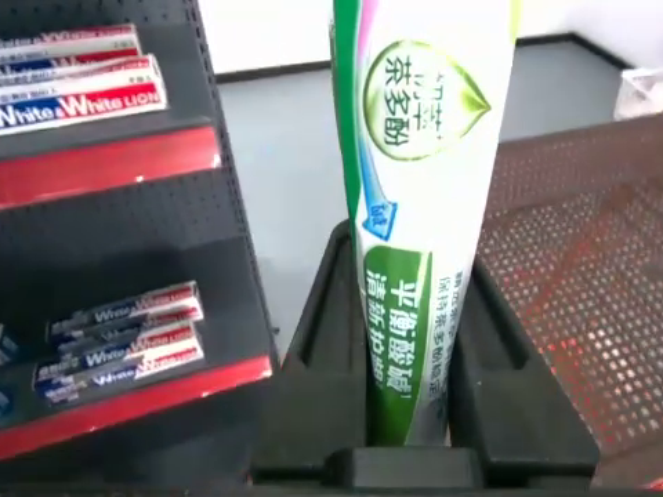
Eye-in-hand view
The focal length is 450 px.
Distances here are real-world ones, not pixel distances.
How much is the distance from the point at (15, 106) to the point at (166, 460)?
About 81.7 cm
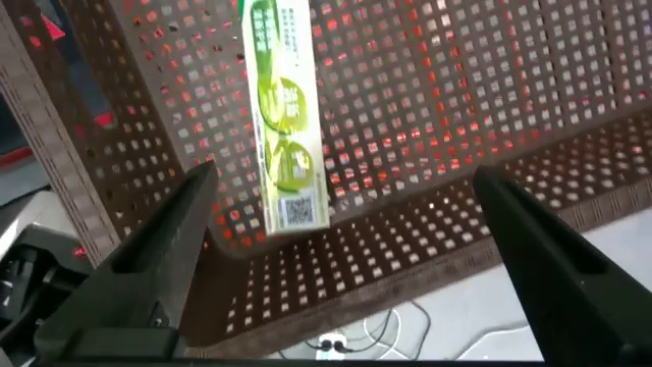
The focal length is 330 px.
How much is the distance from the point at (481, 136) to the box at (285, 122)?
About 16.3 cm
